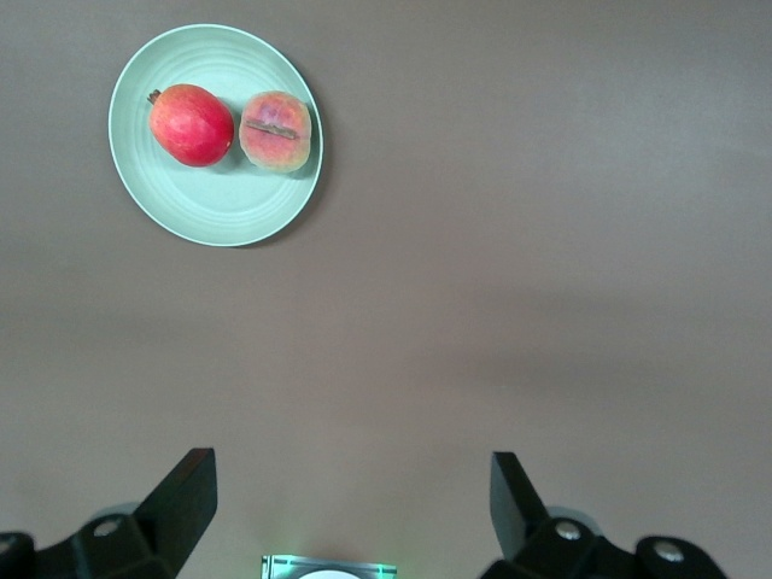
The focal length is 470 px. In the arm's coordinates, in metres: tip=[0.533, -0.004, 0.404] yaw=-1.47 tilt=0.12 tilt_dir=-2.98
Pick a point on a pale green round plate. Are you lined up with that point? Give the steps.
Pale green round plate: at (229, 204)
Spot straight below the gripper: (373, 262)
Offset right in the image ≈ -0.164 m
Offset up in the image ≈ 0.071 m
Image right, in the arm's axes = (cos(yaw), sin(yaw)) = (cos(-1.47), sin(-1.47)) = (0.101, -0.995)
Image up, in the arm's axes = (-sin(yaw), cos(yaw)) = (0.995, 0.101)
Move = offset right × image right + offset up × image up = -0.164 × (0.101, -0.995) + 0.071 × (0.995, 0.101) = (0.054, 0.170) m
Goal = tip + move = (0.533, -0.004) + (0.054, 0.170) = (0.587, 0.166) m
Length of the move = √(0.054² + 0.170²) = 0.178 m
Lined up (within 0.02 m)? 0.178 ≥ 0.02, so no
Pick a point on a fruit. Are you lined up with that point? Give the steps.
Fruit: at (191, 123)
Spot straight below the gripper: (373, 262)
Offset right in the image ≈ -0.172 m
Offset up in the image ≈ 0.151 m
Image right, in the arm's axes = (cos(yaw), sin(yaw)) = (cos(-1.47), sin(-1.47)) = (0.101, -0.995)
Image up, in the arm's axes = (-sin(yaw), cos(yaw)) = (0.995, 0.101)
Move = offset right × image right + offset up × image up = -0.172 × (0.101, -0.995) + 0.151 × (0.995, 0.101) = (0.133, 0.186) m
Goal = tip + move = (0.533, -0.004) + (0.133, 0.186) = (0.666, 0.182) m
Length of the move = √(0.133² + 0.186²) = 0.229 m
Lined up (within 0.02 m)? 0.229 ≥ 0.02, so no
